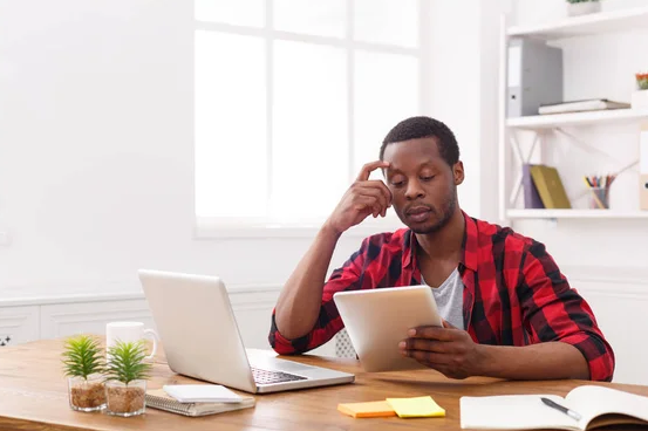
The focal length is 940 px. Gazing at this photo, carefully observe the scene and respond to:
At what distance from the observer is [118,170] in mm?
3400

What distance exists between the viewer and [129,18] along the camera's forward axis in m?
3.43

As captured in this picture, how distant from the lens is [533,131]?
3.97m

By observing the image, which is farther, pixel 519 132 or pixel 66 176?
pixel 519 132

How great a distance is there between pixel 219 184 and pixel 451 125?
1.07 m

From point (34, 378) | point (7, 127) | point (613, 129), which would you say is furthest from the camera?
point (613, 129)

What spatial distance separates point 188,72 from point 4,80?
70 centimetres

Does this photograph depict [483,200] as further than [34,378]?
Yes

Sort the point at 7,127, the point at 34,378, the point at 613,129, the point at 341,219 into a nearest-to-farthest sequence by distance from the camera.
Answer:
the point at 34,378 < the point at 341,219 < the point at 7,127 < the point at 613,129

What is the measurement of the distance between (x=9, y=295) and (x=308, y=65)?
5.25 ft

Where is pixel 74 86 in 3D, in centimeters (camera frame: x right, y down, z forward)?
(-88, -46, 330)

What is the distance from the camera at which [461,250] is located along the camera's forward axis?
2156 mm

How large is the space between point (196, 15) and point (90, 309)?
4.09 ft

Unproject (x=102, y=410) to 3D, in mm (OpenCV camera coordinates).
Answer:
(-355, 313, 1498)

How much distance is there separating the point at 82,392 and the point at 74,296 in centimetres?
180

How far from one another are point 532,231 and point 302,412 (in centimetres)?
272

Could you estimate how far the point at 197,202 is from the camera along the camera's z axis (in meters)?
3.73

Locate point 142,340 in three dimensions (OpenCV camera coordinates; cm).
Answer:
(-32, 22, 165)

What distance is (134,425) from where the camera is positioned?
4.60 feet

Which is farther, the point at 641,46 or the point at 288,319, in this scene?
the point at 641,46

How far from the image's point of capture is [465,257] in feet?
6.94

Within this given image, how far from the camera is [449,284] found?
7.10ft

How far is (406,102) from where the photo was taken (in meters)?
4.26
